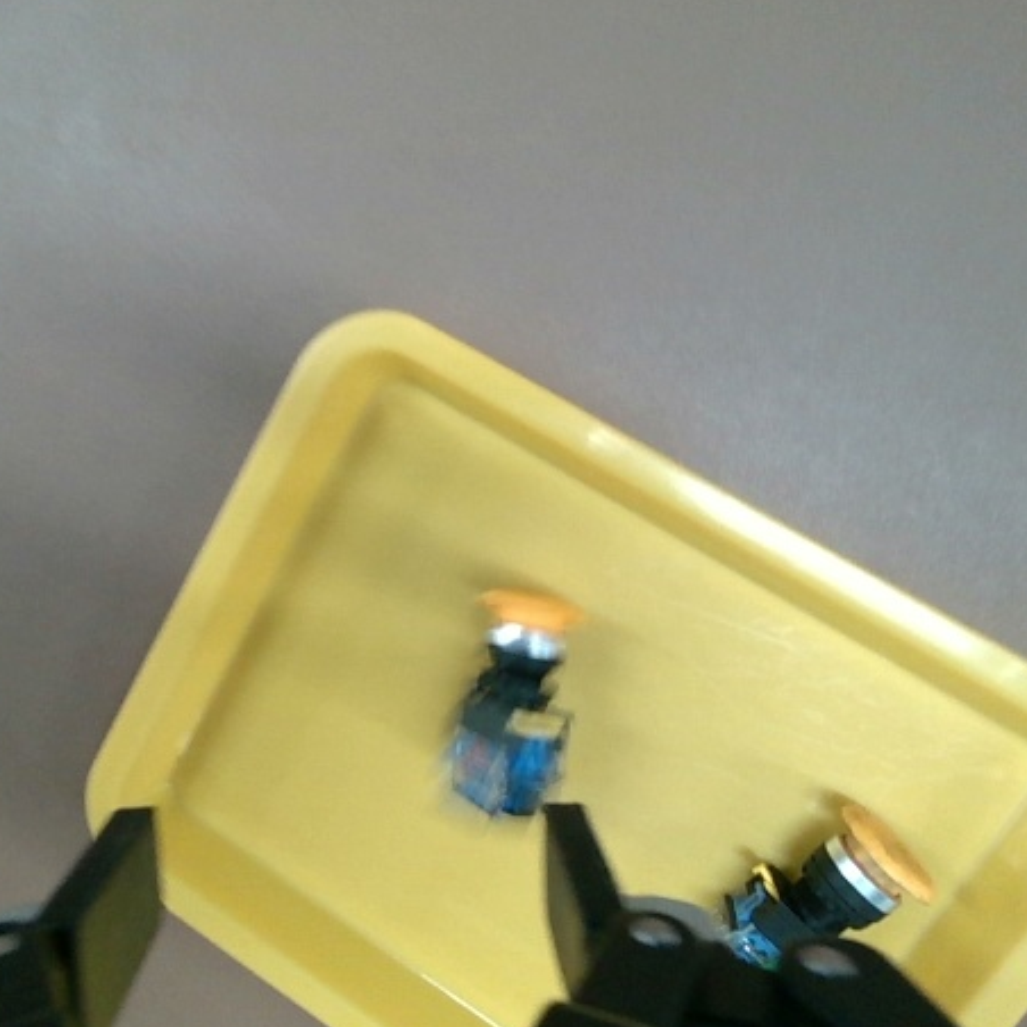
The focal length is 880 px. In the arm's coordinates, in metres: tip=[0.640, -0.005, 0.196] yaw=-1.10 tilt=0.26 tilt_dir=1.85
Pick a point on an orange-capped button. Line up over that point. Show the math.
Orange-capped button: pixel (510, 707)
Spot straight below the gripper: (498, 638)
Gap right in the image ~ 0.006 m
Gap up in the image ~ -0.023 m
Image right, in the arm's axes = (cos(yaw), sin(yaw)) = (cos(-1.10), sin(-1.10)) = (0.454, -0.891)
Image up, in the arm's axes = (-sin(yaw), cos(yaw)) = (0.891, 0.454)
Move = gap right * image right + gap up * image up = 0.006 * (0.454, -0.891) + (-0.023) * (0.891, 0.454) = (-0.018, -0.016) m
Target = tip + move = (0.640, -0.005) + (-0.018, -0.016) = (0.622, -0.021) m
Distance to move = sqrt((-0.018)**2 + (-0.016)**2) = 0.024 m
Lined up to begin with (within 0.02 m)? 0.024 >= 0.02, so no
